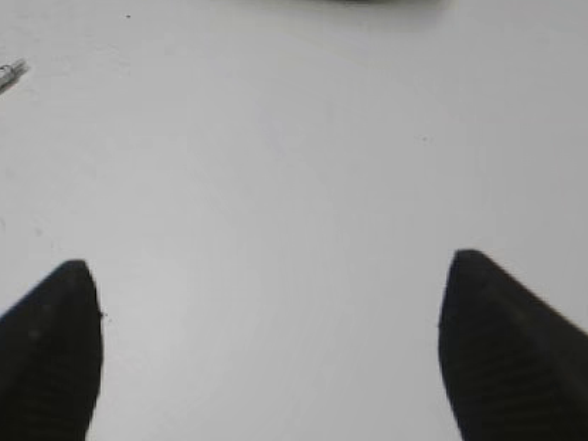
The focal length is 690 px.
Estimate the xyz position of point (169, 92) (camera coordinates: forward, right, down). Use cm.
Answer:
(44.6, -8.1, -8.3)

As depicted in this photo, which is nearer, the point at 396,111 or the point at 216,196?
the point at 216,196

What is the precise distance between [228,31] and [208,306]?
0.211 metres

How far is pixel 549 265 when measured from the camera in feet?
1.255

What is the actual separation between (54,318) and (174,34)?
0.408m

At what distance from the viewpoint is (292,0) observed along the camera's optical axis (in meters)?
0.499

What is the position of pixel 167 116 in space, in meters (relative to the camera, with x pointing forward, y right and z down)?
(0.435, -0.080, -0.065)

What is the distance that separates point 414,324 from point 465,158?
0.380 ft

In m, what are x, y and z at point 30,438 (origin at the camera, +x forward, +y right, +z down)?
(0.092, -0.034, 0.028)

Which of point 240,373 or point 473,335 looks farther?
point 240,373

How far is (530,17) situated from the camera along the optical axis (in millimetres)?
493

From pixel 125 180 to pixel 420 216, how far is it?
17.2cm

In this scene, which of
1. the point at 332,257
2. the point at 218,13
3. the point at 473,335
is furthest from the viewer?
the point at 218,13

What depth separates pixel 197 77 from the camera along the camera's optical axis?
1.491 ft

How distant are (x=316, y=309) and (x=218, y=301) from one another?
5.1 cm

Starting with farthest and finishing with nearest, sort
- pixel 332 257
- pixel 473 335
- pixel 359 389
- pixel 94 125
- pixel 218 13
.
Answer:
1. pixel 218 13
2. pixel 94 125
3. pixel 332 257
4. pixel 359 389
5. pixel 473 335

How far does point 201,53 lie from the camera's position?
46.7 centimetres

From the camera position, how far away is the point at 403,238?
1.276ft

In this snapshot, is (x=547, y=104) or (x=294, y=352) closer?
(x=294, y=352)

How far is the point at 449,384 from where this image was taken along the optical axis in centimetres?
12.1

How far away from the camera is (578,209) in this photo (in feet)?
1.323

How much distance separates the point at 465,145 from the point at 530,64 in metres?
0.090

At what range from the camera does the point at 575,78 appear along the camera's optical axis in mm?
461
